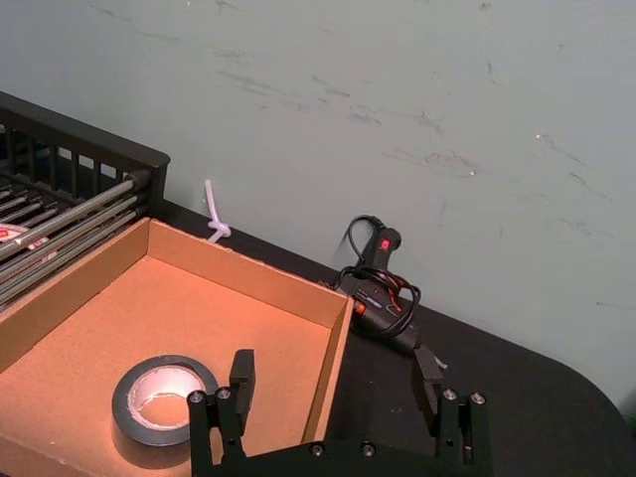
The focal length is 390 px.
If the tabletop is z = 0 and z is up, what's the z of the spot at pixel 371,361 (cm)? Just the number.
0.0

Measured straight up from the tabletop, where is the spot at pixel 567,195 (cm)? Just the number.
16.3

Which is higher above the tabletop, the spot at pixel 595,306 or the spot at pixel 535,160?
spot at pixel 535,160

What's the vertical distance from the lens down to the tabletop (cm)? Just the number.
23.6

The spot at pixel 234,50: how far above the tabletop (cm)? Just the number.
18.1

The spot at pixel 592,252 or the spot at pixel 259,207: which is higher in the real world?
spot at pixel 592,252

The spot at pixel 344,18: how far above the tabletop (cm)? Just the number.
23.6

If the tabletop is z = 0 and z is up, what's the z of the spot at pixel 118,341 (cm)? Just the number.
0.0

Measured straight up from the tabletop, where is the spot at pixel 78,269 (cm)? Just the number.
3.8

